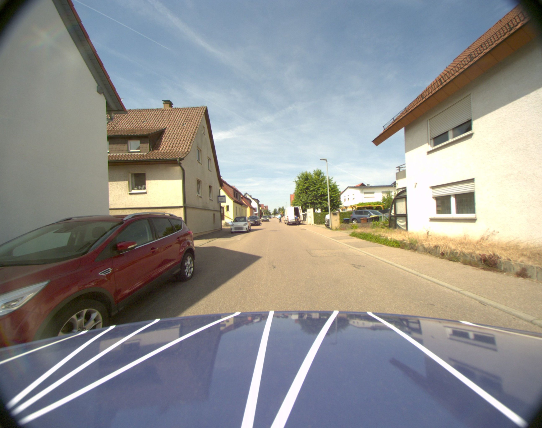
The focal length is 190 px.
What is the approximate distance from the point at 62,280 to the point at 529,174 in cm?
915

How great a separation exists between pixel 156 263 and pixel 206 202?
13.6 metres

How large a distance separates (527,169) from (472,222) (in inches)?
75.3

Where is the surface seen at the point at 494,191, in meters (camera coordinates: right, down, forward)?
(6.33, -0.69, 5.42)

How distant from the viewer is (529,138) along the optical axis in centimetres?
465

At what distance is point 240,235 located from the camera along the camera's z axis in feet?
54.4

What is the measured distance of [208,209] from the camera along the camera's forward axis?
1700 centimetres

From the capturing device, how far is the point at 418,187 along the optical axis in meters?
8.18

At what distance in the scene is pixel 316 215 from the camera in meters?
25.1

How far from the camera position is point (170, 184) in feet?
39.5

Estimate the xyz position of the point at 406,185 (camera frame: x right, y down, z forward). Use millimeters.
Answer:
(6747, -1522, 9560)

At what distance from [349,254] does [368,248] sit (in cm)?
138

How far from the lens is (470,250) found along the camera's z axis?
5.35m

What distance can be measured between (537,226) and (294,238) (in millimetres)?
9910

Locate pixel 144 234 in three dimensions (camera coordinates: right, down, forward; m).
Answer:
(-2.33, 0.33, 3.48)

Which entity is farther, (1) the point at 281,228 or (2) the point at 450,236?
(1) the point at 281,228

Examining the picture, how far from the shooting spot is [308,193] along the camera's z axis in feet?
98.9

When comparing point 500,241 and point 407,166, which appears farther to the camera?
point 407,166

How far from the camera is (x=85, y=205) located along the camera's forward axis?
593 cm

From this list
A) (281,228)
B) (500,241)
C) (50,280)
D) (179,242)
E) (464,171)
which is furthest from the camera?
(281,228)

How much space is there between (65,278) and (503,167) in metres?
9.35

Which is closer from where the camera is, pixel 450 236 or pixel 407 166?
pixel 450 236

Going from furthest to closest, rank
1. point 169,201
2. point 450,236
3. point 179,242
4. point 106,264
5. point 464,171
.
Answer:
1. point 169,201
2. point 450,236
3. point 464,171
4. point 179,242
5. point 106,264
